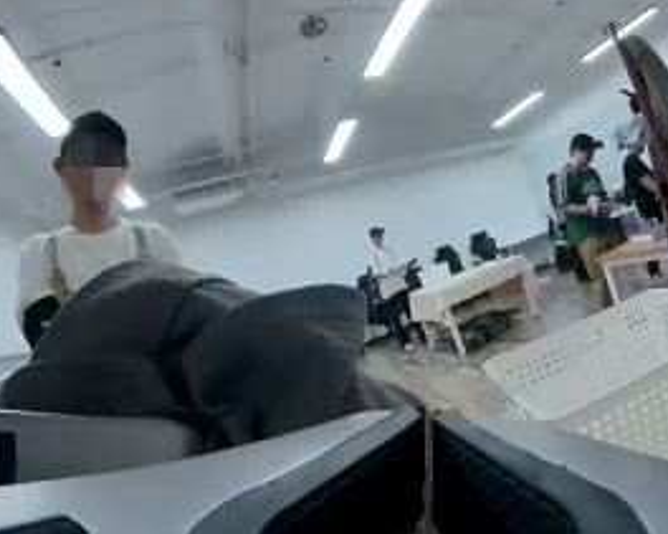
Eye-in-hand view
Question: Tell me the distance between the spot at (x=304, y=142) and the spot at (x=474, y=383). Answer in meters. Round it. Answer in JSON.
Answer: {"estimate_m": 4.1}

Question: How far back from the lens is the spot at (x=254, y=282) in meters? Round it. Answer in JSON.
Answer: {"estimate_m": 5.6}

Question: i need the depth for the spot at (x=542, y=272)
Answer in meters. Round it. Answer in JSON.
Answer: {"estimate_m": 5.4}

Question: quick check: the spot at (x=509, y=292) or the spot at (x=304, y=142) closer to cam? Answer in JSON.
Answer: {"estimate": "spot at (x=509, y=292)"}

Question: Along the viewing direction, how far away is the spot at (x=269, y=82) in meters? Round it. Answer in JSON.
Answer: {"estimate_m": 4.1}

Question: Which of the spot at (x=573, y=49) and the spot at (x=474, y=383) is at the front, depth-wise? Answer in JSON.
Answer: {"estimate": "spot at (x=474, y=383)"}

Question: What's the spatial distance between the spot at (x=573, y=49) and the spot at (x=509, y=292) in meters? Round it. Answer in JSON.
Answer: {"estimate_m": 3.9}

